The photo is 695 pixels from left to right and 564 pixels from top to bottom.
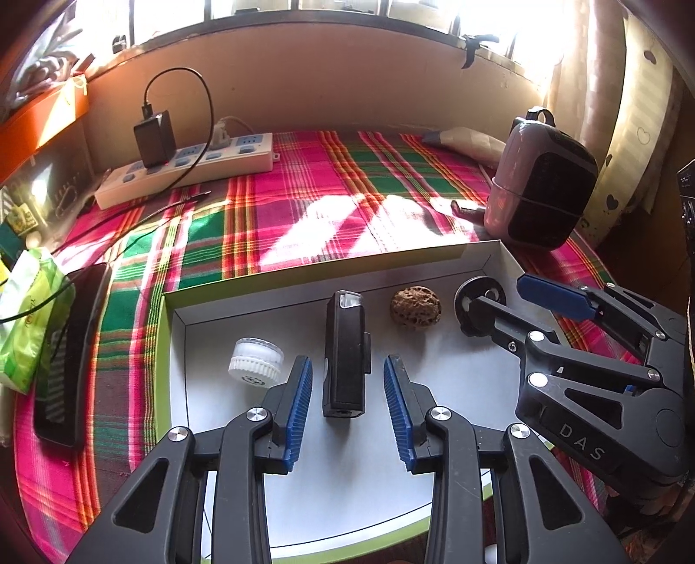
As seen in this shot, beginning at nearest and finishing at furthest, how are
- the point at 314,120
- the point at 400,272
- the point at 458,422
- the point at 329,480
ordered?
1. the point at 458,422
2. the point at 329,480
3. the point at 400,272
4. the point at 314,120

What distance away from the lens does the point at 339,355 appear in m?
0.13

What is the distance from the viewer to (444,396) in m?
0.14

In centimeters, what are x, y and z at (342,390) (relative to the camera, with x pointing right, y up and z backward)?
(-0.2, -4.4, -11.7)

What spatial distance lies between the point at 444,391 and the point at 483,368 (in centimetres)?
3.5

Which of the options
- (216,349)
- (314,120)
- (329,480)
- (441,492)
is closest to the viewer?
(441,492)

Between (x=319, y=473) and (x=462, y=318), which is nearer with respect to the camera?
(x=319, y=473)

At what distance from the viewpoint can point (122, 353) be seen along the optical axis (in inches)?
5.33

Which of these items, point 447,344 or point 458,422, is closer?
point 458,422

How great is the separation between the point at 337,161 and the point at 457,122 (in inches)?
12.00

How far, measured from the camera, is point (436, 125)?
1.367 ft

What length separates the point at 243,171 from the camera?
10.54 inches

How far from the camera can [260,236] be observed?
0.691 ft

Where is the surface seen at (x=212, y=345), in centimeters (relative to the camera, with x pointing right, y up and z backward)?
(-8.3, -3.2, -14.9)

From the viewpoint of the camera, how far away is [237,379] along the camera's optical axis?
13.8cm

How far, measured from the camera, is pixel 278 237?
8.31 inches

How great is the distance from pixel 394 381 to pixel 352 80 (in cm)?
45.0

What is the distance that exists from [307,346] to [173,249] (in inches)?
5.95

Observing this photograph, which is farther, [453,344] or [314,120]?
[314,120]

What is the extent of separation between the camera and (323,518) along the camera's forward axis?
0.326ft

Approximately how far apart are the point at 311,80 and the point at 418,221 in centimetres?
31.0

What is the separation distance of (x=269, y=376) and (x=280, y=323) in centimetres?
4.7

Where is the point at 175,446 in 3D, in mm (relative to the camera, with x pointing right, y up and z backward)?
(-51, -45, -58)
